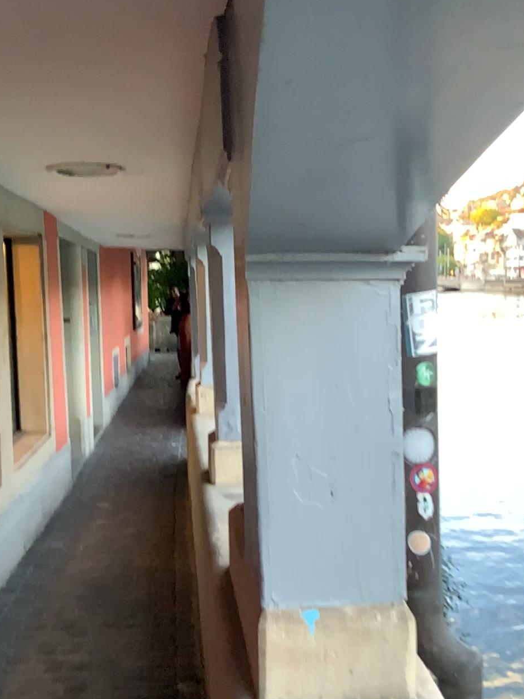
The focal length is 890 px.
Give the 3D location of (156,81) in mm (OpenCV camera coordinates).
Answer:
(-319, -811, 2708)

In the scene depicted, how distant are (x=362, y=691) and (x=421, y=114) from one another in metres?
1.21

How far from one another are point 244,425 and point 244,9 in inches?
37.2

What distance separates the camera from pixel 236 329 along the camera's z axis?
1.71m

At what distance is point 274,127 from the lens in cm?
97

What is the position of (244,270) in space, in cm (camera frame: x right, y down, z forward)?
(-3, -15, 169)

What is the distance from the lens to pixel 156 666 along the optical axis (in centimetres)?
348

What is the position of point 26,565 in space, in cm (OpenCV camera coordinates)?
(-125, 114, 467)

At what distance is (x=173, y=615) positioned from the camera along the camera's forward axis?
400 centimetres

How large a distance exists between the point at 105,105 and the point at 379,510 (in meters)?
1.91

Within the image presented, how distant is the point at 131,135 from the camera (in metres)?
3.62

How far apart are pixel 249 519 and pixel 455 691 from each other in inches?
25.3

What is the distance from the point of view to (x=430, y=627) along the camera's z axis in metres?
2.06

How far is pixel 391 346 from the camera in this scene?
1738mm

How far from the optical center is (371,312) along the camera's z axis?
172cm

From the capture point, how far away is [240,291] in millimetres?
1700

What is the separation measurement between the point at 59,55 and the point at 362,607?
5.23 feet
